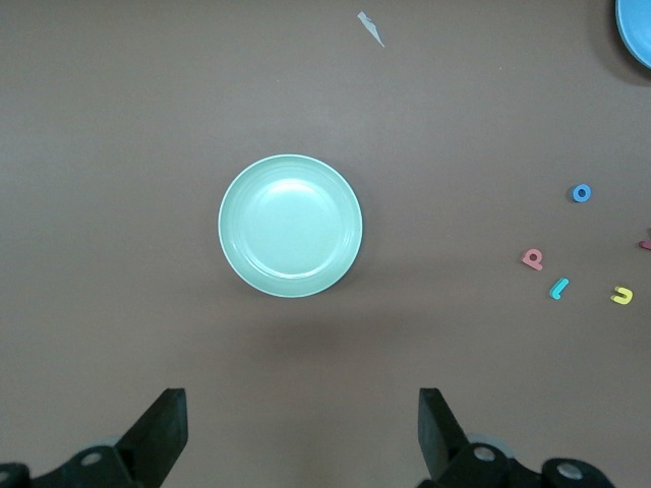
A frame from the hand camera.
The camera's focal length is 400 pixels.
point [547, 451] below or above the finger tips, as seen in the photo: below
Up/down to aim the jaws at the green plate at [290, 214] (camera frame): up
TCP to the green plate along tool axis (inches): 15.8
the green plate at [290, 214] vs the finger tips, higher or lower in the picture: higher
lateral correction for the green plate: left
